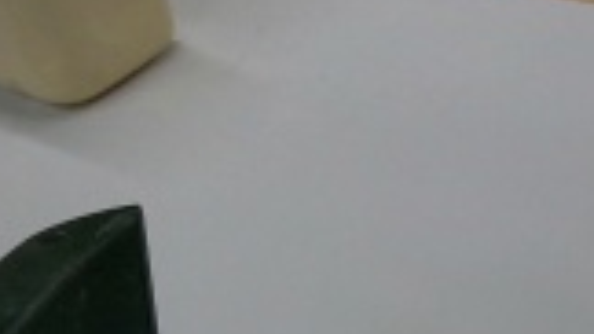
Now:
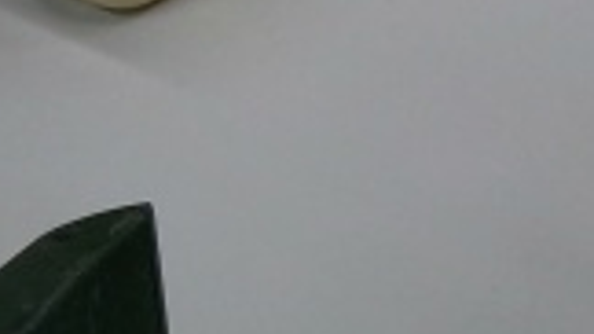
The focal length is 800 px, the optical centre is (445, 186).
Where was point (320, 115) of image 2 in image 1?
[256, 191]
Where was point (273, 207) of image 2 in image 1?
[207, 281]
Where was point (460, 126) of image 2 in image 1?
[388, 191]
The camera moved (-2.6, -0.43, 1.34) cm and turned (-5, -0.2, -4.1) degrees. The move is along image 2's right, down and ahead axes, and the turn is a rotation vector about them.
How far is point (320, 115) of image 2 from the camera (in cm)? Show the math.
Match in image 1: (256, 191)
Lens distortion: small
Without the rotation = (256, 191) rotated by (5, 0.2, 4.1) degrees = (261, 108)
Parallax in x = 261 − 320 = -59 px
Pixels from centre = 261 − 445 = -184 px
Depth = (focal length × move right − pixels from centre × move ahead) ÷ parallax = (800 × (-2.6) − (-184) × 1.34) ÷ (-59) = (-2080 − (-246.56)) ÷ (-59) = -1833.44 ÷ (-59) = 31.1 cm
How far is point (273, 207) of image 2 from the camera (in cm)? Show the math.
Match in image 1: (207, 281)
Lens distortion: small
Without the rotation = (207, 281) rotated by (5, 0.2, 4.1) degrees = (208, 194)
Parallax in x = 208 − 273 = -65 px
Pixels from centre = 208 − 445 = -237 px
Depth = (focal length × move right − pixels from centre × move ahead) ÷ parallax = (800 × (-2.6) − (-237) × 1.34) ÷ (-65) = (-2080 − (-317.58)) ÷ (-65) = -1762.42 ÷ (-65) = 27.1 cm
